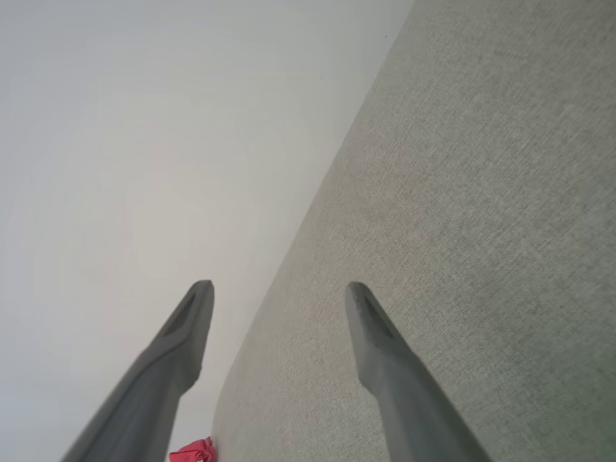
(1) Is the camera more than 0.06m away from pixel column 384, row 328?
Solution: yes
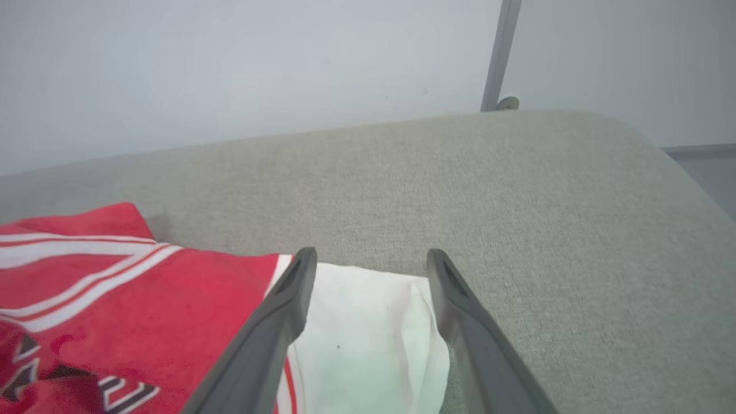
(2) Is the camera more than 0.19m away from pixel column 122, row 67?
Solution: yes
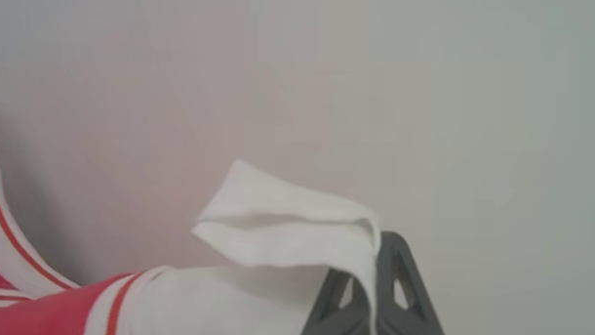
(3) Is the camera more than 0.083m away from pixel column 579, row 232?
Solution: yes
